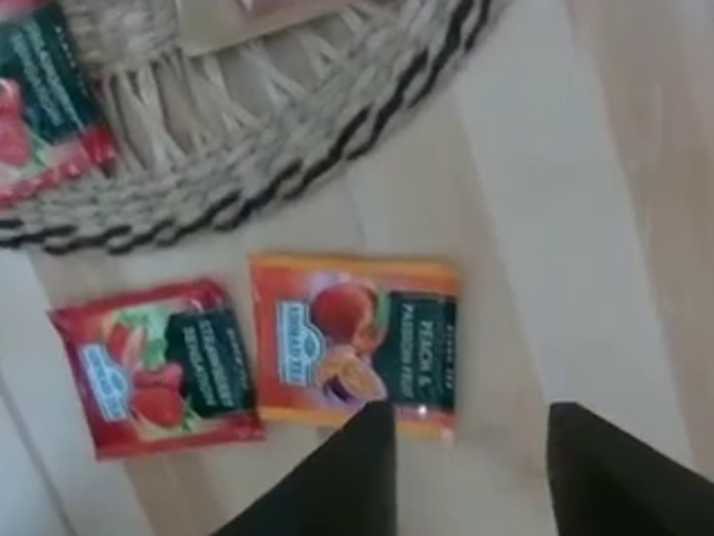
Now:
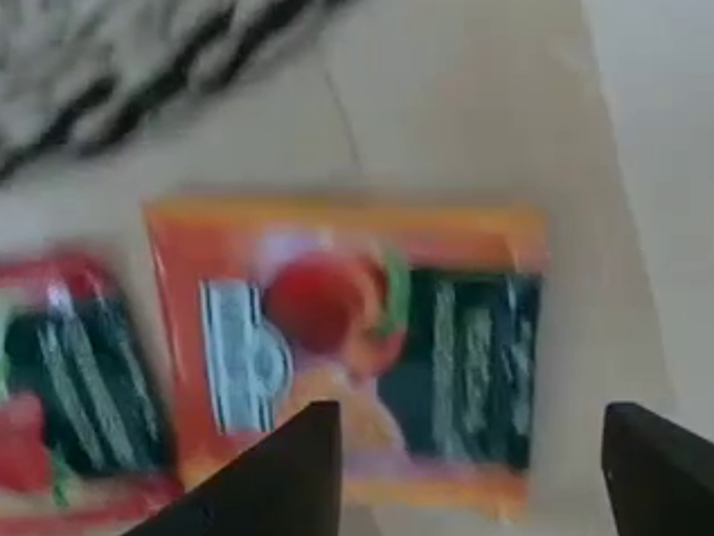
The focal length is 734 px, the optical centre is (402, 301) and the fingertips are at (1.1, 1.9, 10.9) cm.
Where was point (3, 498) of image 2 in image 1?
[151, 427]
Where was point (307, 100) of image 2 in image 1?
[336, 205]
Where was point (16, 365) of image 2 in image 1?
[170, 345]
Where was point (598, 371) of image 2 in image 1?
[490, 353]
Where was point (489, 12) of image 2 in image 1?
[428, 165]
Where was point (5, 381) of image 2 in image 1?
[163, 355]
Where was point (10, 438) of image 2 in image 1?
[161, 390]
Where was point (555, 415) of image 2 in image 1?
[467, 379]
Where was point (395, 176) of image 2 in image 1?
[381, 246]
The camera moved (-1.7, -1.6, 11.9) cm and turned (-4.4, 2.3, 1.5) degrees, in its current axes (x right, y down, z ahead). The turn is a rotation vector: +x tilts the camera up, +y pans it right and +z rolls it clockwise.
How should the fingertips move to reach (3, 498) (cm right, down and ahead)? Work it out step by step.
In image 1: (151, 427)
Lens distortion: small
With the camera's turn undone = (151, 427) rotated by (4.4, -2.3, -1.5) degrees = (123, 378)
Disparity in x = 123 - 3 = 120 px
Pixels from centre = 123 - 402 = -279 px
Depth = (focal length × move right - pixels from centre × move ahead) / disparity = (734 × (-1.7) - (-279) × 11.9) / 120 = (-1247.8 - (-3320.1)) / 120 = 2072.3 / 120 = 17.3 cm
Right of the camera ≈ -9.6 cm
Down from the camera ≈ 4.7 cm
From the fingertips = (right, down, depth) - fingertips = (-9.6, 4.7, 17.3) - (1.1, 1.9, 10.9) = (-10.7, 2.8, 6.4) cm
Would the fingertips close on that exact spot? no
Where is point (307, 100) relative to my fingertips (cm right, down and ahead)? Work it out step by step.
In image 1: (336, 205)
Lens distortion: small
With the camera's turn undone = (336, 205) rotated by (4.4, -2.3, -1.5) degrees = (302, 149)
Disparity in y = 149 - 100 = 49 px
Pixels from centre = 149 - 301 = -152 px
Depth = (focal length × move down - pixels from centre × move ahead) / disparity = (734 × (-1.6) - (-152) × 11.9) / 49 = (-1174.4 - (-1808.8)) / 49 = 634.4 / 49 = 12.9 cm
Right of the camera = (x - centre x) × depth / focal length = (307 - 402) × 12.9 / 734 = -1.7 cm
Down from the camera = (y - centre y) × depth / focal length = (100 - 301) × 12.9 / 734 = -3.5 cm
From the fingertips = (right, down, depth) - fingertips = (-1.7, -3.5, 12.9) - (1.1, 1.9, 10.9) = (-2.8, -5.4, 2.0) cm
Would the fingertips close on that exact spot? no
